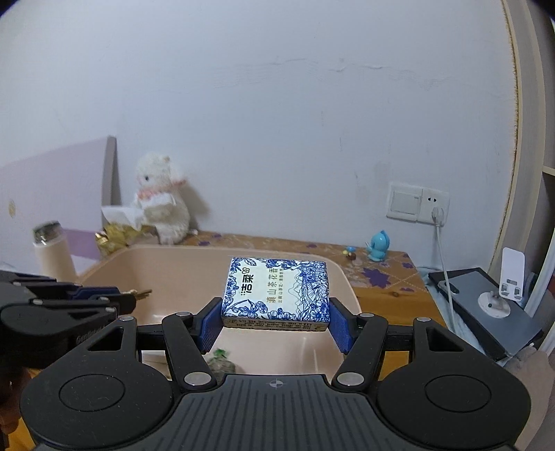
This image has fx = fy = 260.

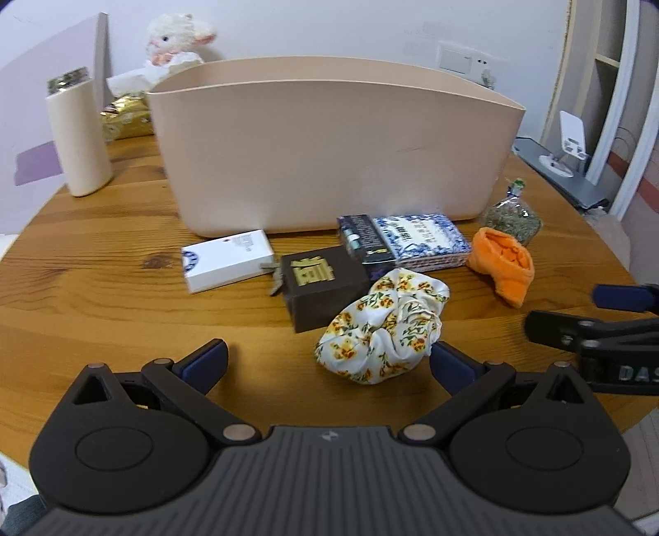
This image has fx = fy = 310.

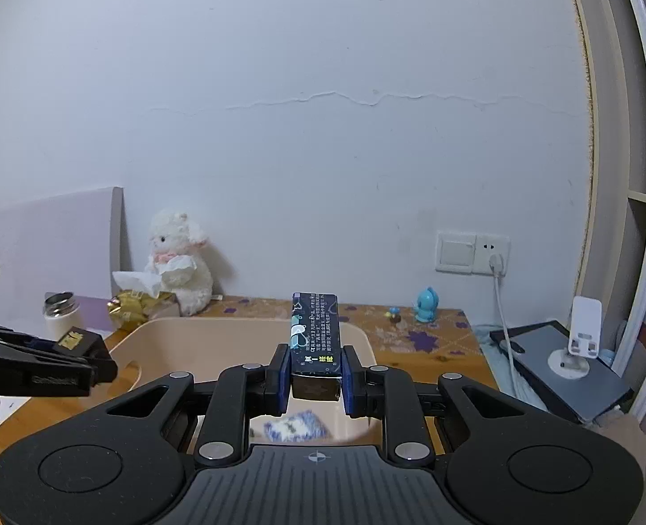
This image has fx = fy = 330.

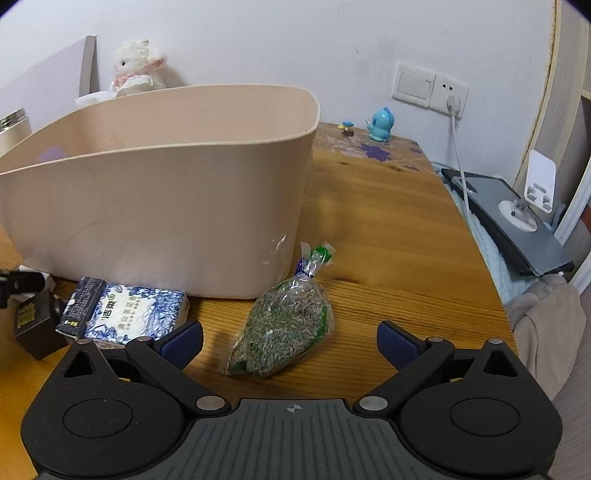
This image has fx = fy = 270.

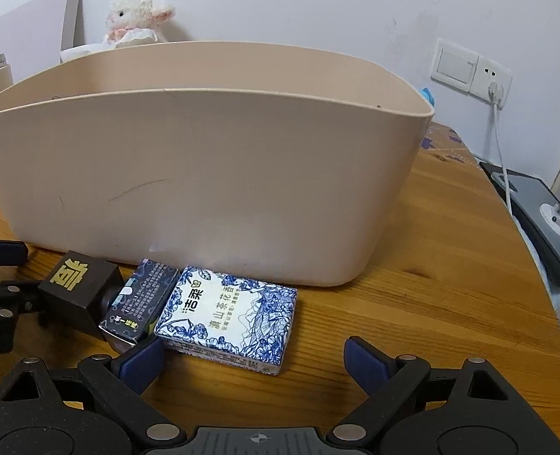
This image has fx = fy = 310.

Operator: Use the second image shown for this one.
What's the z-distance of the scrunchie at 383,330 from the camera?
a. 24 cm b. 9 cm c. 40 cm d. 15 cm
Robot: d
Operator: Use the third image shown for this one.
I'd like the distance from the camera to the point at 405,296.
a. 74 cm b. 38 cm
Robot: a
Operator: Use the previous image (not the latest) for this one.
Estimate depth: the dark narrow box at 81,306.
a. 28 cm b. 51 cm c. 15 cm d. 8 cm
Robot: c
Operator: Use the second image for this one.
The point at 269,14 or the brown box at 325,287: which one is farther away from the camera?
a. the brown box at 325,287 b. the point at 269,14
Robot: b
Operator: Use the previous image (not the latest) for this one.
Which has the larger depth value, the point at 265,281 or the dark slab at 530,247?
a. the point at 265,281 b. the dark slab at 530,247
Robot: b
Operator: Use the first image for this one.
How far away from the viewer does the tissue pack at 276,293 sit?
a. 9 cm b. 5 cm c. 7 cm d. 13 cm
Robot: d
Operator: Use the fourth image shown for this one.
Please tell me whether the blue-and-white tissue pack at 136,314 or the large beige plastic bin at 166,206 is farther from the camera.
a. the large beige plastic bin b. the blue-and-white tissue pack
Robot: b
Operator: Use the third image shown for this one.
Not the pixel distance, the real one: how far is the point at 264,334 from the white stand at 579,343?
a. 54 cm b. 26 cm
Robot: a
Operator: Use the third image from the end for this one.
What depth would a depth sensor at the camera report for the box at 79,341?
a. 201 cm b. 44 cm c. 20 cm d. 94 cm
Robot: c
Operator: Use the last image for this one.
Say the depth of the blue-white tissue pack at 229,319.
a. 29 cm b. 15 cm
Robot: b
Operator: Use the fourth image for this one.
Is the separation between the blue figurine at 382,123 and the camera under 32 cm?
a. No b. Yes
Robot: a
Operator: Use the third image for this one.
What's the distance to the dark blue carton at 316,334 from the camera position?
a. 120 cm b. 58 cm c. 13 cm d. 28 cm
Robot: c
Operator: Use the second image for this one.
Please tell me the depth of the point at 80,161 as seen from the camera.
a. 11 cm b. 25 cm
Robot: b
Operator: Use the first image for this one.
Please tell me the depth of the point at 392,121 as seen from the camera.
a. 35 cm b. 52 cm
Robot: b
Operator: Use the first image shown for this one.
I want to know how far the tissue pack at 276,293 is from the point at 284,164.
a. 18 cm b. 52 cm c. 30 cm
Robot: b
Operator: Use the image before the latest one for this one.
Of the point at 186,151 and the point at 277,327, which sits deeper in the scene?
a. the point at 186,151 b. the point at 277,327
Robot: b
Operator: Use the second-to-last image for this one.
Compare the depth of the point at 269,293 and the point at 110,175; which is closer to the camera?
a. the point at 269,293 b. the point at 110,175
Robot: b
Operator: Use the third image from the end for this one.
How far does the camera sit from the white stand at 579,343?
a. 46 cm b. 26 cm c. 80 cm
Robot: a
